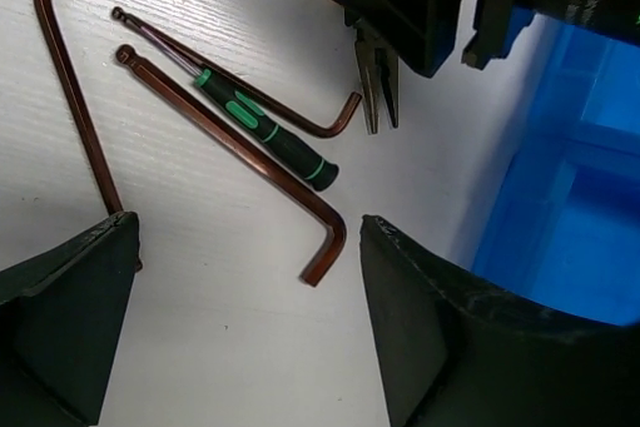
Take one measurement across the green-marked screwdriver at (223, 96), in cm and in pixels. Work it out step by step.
True span ≈ 15.0 cm
Edges: (113, 9), (332, 182)
Span in the image = √((332 - 113)² + (182 - 9)²) = 279 px
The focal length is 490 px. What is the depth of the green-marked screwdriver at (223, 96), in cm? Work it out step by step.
Distance = focal length × true span / span in the image = 490 × 15.0 / 279 = 26.3 cm
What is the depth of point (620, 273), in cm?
41.4
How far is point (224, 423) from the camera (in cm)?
31.8
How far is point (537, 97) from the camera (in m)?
0.33
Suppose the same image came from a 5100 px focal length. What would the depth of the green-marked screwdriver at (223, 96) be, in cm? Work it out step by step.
Distance = focal length × true span / span in the image = 5100 × 15.0 / 279 = 274.2 cm
